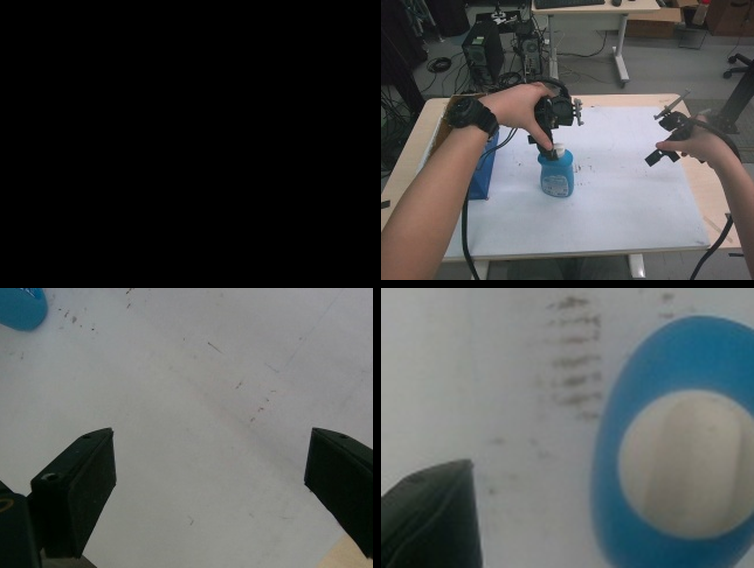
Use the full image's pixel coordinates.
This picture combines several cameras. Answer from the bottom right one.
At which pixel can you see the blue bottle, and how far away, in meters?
(697, 471), 0.101 meters

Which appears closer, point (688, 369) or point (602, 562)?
point (688, 369)

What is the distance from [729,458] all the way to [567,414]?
20.9 cm

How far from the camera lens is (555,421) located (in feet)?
1.008

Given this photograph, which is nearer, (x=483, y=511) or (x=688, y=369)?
(x=688, y=369)

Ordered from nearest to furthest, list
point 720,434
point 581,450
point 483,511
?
point 720,434
point 581,450
point 483,511

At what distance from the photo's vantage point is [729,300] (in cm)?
27.6

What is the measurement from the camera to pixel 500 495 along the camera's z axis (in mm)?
321

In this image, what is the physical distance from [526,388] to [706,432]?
8.63 inches

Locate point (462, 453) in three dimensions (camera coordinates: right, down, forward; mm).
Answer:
(-64, 16, 324)

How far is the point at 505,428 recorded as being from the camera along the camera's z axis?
0.316 metres

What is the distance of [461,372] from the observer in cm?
31.9

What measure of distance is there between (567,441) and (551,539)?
0.206ft

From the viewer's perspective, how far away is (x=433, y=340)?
32.1 cm

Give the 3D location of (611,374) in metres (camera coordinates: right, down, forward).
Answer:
(0.027, -0.031, 0.296)

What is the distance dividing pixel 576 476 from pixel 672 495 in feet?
0.668

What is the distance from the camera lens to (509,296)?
1.003 ft

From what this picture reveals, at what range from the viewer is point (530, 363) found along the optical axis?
1.008 ft
